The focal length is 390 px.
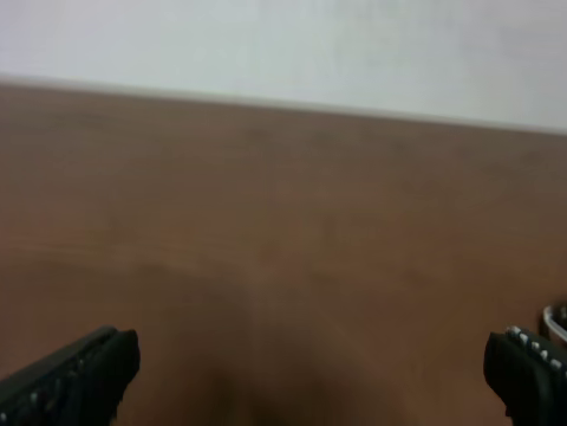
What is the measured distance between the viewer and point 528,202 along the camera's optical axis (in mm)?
431

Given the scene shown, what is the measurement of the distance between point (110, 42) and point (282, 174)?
0.32 meters

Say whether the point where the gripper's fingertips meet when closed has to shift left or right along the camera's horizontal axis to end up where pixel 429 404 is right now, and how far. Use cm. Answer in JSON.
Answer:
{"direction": "right", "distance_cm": 8.6}

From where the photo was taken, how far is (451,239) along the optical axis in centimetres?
36.8

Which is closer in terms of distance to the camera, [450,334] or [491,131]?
[450,334]

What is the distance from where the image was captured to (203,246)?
340mm

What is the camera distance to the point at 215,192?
404 millimetres

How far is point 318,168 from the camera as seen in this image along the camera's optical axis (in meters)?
0.46

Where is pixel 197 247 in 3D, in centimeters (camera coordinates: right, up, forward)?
(-7.3, -3.0, 33.9)

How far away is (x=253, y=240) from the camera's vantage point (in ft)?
1.15

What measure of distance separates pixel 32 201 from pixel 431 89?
53.0 cm

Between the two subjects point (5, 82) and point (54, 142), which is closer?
point (54, 142)

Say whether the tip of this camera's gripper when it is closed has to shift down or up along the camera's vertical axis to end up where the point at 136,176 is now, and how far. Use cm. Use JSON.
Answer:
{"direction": "up", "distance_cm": 7.2}

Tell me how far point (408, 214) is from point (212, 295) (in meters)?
0.22

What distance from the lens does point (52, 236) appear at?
13.35 inches

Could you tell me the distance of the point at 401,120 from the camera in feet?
1.94

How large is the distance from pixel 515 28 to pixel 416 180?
0.940 ft

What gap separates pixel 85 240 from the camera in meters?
0.34

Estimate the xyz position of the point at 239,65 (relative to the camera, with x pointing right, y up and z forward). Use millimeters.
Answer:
(-63, 212, 559)

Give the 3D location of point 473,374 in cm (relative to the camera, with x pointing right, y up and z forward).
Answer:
(13.1, -11.2, 25.4)

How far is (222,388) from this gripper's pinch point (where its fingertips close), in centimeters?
17.0

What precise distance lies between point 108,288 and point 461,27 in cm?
54.3

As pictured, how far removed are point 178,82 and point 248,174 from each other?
234 millimetres

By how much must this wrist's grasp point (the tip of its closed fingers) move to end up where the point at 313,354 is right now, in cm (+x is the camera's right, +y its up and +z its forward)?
(1.4, -6.3, 16.7)

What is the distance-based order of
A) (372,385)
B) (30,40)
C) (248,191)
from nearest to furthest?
(372,385), (248,191), (30,40)

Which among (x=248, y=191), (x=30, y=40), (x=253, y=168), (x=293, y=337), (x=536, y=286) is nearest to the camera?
(x=293, y=337)
